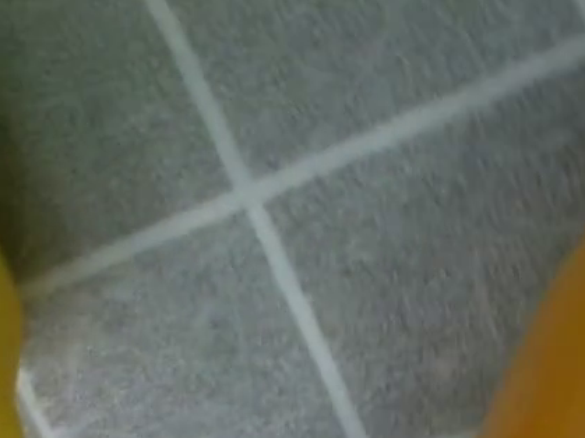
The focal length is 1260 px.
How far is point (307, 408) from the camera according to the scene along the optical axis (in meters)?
0.166

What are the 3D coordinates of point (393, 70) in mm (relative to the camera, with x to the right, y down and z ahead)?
(12, -17, 149)

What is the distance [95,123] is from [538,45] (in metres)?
0.059

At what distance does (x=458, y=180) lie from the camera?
0.150 m

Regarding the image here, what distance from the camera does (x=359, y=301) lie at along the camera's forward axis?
159 mm

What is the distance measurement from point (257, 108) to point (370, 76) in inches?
0.61

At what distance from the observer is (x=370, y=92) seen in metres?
0.151

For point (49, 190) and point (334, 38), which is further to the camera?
point (49, 190)

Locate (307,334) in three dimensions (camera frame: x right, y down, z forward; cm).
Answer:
(0.2, 1.5, 16.3)

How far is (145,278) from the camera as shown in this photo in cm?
17.1

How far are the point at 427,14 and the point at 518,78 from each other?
0.013 meters

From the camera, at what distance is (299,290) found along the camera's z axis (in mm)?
162

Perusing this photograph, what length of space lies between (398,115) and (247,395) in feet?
0.147

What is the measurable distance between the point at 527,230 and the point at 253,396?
0.045 metres

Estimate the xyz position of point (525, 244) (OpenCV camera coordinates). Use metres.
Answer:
(0.027, 0.003, 0.149)

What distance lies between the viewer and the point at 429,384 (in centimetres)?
15.8

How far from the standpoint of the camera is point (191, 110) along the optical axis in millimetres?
161

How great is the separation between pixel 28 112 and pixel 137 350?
0.036 meters

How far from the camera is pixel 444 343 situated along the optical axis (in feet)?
0.511
